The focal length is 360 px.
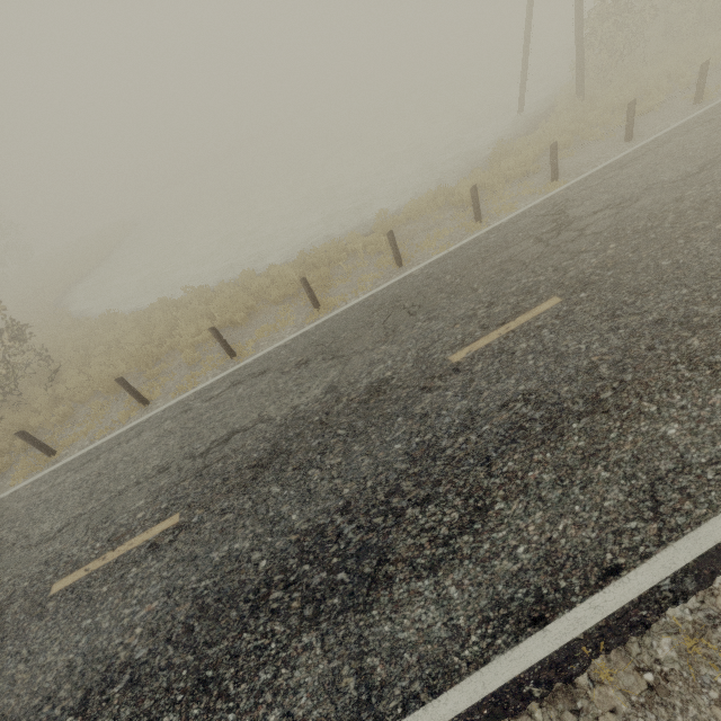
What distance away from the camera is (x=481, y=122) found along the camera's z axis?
62.5 feet

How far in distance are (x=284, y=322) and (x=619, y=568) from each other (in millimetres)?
8308

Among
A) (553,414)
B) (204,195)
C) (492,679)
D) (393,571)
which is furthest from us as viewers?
(204,195)

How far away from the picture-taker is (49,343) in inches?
596

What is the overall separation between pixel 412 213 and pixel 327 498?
1004 cm

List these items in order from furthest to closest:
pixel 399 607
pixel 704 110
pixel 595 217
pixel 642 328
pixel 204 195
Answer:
pixel 204 195
pixel 704 110
pixel 595 217
pixel 642 328
pixel 399 607

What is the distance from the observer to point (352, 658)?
12.2 ft

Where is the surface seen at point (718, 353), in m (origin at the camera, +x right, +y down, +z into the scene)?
(4.61, -0.09, 4.64)

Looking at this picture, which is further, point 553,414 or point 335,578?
point 553,414

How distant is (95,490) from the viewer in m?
7.17

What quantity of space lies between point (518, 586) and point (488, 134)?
1892 centimetres

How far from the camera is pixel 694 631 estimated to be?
124 inches

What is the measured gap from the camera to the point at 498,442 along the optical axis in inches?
190

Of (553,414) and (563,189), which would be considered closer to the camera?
(553,414)

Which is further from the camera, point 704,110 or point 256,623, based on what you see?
point 704,110

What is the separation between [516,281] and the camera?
716 cm

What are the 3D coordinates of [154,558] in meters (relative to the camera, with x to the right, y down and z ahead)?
(-3.09, 2.97, 5.42)

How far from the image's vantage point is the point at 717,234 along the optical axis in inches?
240

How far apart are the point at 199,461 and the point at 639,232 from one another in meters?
9.32

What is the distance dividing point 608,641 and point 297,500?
3.76 metres
